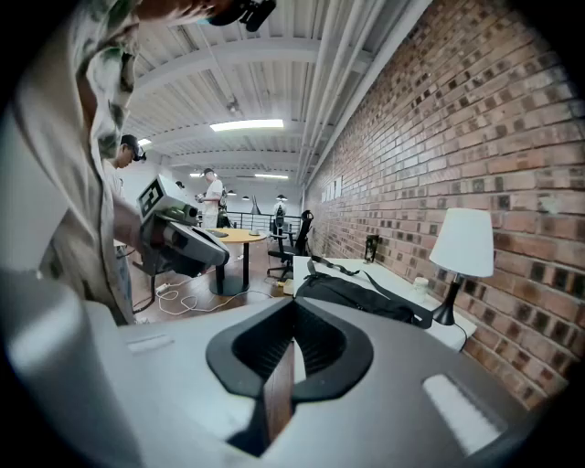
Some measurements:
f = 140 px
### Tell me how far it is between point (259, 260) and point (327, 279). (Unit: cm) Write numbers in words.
Two hundred fifty-seven centimetres.

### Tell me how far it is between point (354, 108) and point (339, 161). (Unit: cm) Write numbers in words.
Seventy-seven centimetres.

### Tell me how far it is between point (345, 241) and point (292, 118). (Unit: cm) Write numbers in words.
Two hundred sixty centimetres.

